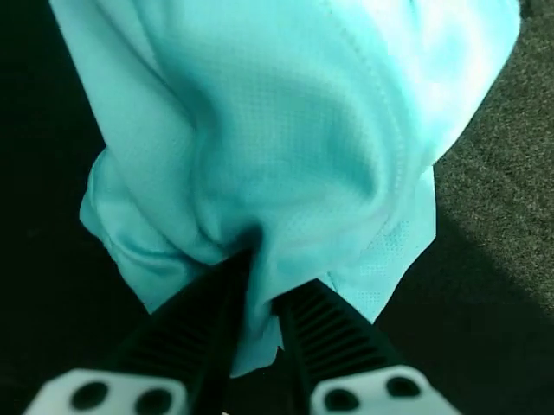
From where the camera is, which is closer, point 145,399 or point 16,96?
point 145,399

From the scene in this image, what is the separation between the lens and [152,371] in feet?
0.268

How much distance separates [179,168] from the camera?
12.3 centimetres

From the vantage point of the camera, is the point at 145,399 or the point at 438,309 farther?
the point at 438,309

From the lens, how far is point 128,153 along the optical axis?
120 mm

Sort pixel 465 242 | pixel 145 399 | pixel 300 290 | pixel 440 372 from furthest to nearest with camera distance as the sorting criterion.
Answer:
pixel 440 372, pixel 465 242, pixel 300 290, pixel 145 399

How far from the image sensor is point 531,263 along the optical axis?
17.3 centimetres

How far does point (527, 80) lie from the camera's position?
0.433ft

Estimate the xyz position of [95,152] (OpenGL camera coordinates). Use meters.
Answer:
(-0.075, 0.022, -0.154)

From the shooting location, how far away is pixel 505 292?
0.601ft

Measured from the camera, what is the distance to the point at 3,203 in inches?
6.69

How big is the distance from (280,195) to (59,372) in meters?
0.208

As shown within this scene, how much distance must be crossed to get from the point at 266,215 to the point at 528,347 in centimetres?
17.2

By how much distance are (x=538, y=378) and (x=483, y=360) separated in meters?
0.037

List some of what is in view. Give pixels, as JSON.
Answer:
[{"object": "crumpled turquoise mesh shirt", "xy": [285, 130]}]

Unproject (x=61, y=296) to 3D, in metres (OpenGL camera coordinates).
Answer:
(-0.114, -0.045, -0.200)

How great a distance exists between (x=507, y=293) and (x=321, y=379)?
0.461 feet

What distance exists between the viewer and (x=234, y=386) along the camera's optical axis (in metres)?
0.234
